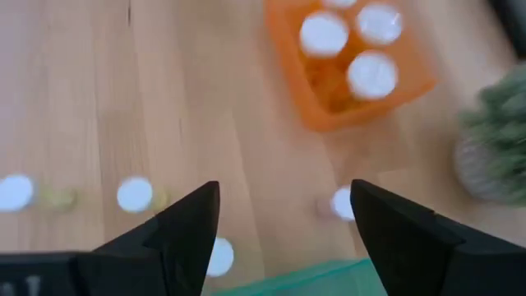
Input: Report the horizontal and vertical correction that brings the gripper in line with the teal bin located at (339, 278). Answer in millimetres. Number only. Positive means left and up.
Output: [-65, -157]
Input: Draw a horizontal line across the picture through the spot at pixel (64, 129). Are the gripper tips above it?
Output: no
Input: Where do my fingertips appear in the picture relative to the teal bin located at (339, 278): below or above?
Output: above
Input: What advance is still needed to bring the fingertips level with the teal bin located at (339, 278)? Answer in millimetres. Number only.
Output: 104
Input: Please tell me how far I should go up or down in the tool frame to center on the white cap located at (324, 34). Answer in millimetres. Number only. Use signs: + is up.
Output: +69
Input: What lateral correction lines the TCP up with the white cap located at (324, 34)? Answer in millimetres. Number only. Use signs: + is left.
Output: -50
